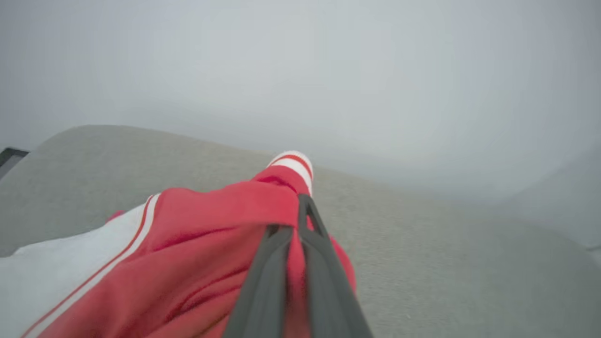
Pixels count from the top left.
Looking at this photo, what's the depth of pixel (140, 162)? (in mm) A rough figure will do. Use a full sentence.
The depth of pixel (140, 162) is 276 millimeters.

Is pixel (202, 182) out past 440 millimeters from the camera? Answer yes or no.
no

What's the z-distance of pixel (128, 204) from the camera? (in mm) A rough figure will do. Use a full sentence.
The range from the camera to pixel (128, 204) is 237 millimeters.

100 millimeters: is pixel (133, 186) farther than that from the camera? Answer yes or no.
yes

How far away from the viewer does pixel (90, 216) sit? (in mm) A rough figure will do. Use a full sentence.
From where the picture was taken, pixel (90, 216) is about 219 millimeters away.

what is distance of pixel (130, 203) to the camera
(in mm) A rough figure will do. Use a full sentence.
Along the camera's viewing axis, pixel (130, 203) is 239 millimeters out.

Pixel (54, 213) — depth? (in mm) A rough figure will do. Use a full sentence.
In this image, the depth of pixel (54, 213) is roughly 211 millimeters.

